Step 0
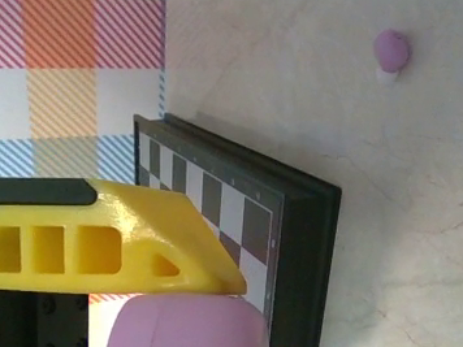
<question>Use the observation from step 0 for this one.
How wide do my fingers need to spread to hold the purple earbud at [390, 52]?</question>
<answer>roughly 0.7 in</answer>
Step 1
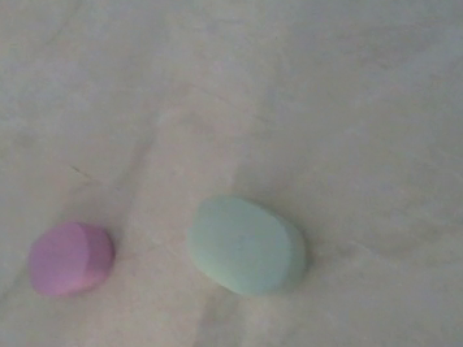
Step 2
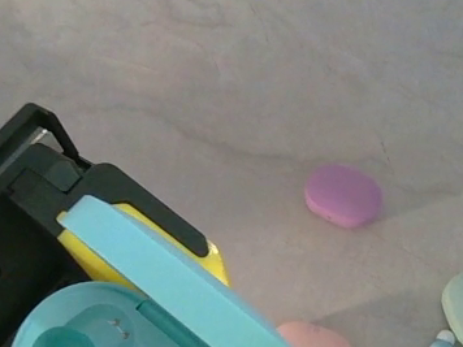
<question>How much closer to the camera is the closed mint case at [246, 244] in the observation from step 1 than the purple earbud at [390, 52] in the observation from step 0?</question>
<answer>1.4 in</answer>
